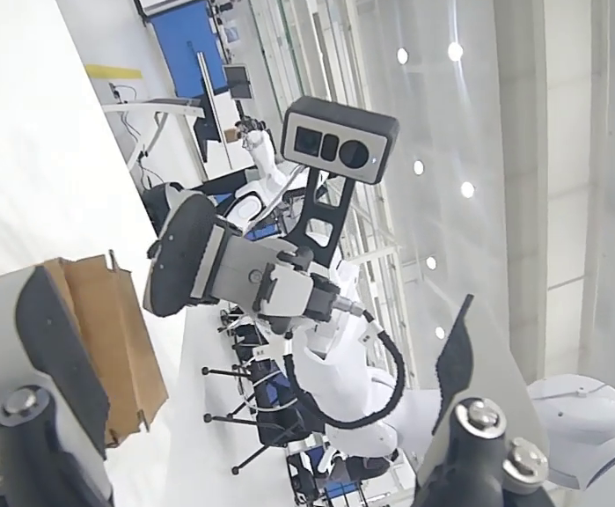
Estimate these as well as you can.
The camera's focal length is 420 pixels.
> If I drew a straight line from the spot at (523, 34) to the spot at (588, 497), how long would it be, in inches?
About 197.1 in.
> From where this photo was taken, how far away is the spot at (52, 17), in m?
About 0.479 m.
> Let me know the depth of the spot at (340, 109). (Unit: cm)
About 26.2 cm.
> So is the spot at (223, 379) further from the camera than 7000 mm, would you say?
No.
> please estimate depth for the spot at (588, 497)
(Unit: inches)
About 16.8 in.
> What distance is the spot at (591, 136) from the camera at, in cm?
About 438.3 cm.
